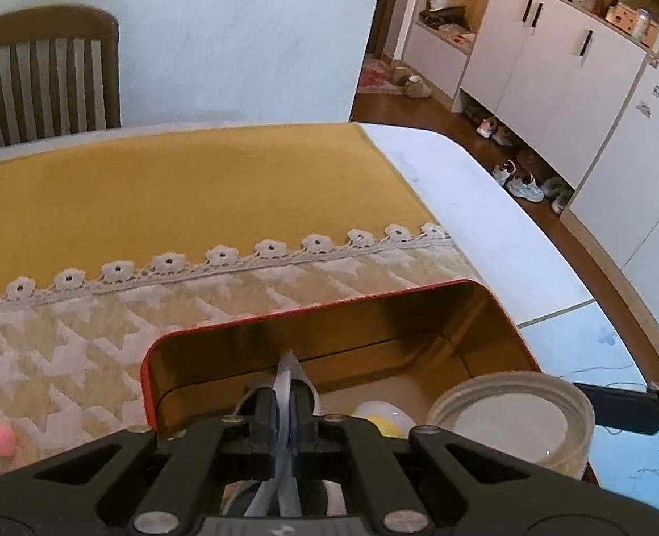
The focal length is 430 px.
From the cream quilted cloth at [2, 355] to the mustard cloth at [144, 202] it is 16.0 cm.
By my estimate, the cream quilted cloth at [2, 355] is 19.5 cm from the camera.
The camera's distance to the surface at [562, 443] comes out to 14.9 cm.
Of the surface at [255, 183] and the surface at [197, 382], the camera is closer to the surface at [197, 382].
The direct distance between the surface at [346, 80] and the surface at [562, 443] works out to 122.9 cm.
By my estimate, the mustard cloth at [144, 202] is 30.6 cm from the camera.
